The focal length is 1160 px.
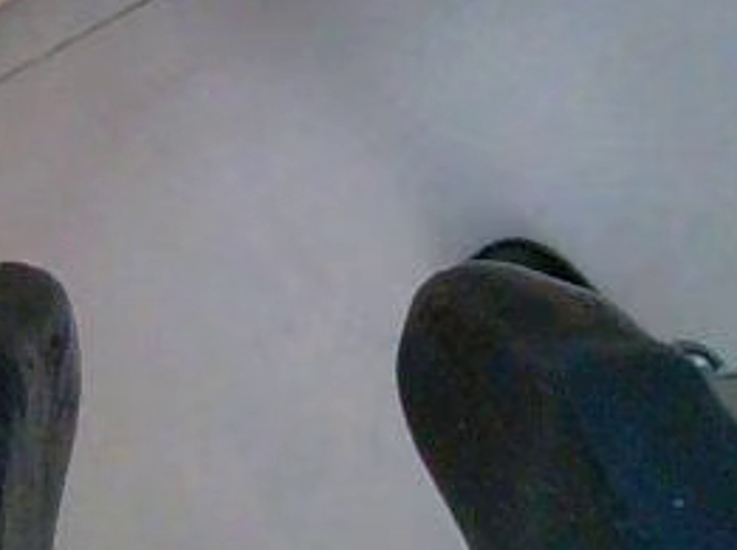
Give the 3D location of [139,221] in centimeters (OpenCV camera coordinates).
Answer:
(-12.9, -3.1, 63.6)

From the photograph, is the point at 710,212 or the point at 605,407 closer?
the point at 605,407

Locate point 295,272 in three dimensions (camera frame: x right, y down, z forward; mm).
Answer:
(-42, -2, 637)

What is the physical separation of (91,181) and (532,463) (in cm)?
58.2

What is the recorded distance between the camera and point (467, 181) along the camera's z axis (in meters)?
0.630

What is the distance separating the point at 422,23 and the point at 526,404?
22.13 inches

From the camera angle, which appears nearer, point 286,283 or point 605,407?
point 605,407

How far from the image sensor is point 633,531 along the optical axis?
0.065 metres

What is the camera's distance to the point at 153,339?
2.105 ft

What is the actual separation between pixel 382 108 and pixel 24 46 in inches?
8.07

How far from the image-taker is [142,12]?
2.045 feet

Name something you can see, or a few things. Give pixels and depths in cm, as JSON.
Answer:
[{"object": "floor", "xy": [391, 38], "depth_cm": 62.4}]

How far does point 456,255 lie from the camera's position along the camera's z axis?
0.633 metres

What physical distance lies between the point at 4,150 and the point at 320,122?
0.594 feet

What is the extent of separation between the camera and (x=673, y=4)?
619 millimetres

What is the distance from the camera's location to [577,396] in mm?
74

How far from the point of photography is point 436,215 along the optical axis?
2.073ft
